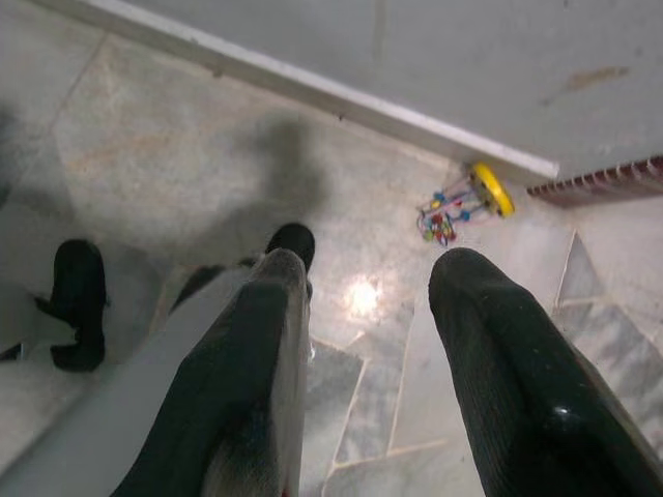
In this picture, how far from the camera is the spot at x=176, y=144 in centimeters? 63.7cm.
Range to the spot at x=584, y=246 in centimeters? 65.4cm.
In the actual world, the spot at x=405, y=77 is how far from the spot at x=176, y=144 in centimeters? 36.2cm.
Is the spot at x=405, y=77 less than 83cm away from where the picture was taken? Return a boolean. True
